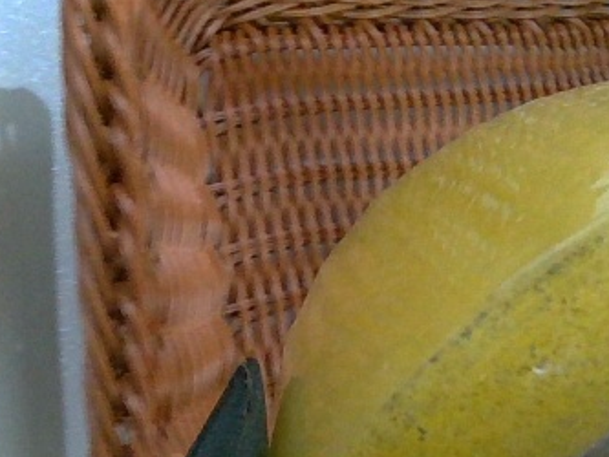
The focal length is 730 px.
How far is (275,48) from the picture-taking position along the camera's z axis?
23.4cm

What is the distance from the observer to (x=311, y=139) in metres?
0.232

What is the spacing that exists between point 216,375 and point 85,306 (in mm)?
55

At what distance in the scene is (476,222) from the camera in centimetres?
6.9

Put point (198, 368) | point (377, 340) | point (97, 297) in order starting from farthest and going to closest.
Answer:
point (198, 368)
point (97, 297)
point (377, 340)

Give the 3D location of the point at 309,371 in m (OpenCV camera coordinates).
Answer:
(0.001, 0.015, 0.079)

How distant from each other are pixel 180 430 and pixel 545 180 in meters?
0.119

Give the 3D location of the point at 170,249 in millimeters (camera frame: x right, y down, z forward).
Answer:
(-32, 5, 173)

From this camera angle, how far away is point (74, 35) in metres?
0.156

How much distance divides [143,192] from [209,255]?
0.171 feet

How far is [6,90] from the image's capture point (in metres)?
0.210

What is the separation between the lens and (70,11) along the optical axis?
157 millimetres

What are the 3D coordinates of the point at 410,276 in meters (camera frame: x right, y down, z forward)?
(0.010, 0.005, 0.071)

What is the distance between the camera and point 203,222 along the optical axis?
0.674ft

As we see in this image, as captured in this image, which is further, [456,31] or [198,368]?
[456,31]

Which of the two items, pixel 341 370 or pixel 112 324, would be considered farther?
pixel 112 324

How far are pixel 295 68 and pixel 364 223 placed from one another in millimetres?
151

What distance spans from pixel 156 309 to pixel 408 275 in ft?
0.322

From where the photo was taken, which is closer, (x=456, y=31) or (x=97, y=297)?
(x=97, y=297)

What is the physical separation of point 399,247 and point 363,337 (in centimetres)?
1.2

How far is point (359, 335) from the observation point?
0.235ft

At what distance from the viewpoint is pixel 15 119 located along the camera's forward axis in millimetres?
209

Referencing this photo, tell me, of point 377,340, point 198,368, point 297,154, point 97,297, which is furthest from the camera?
point 297,154
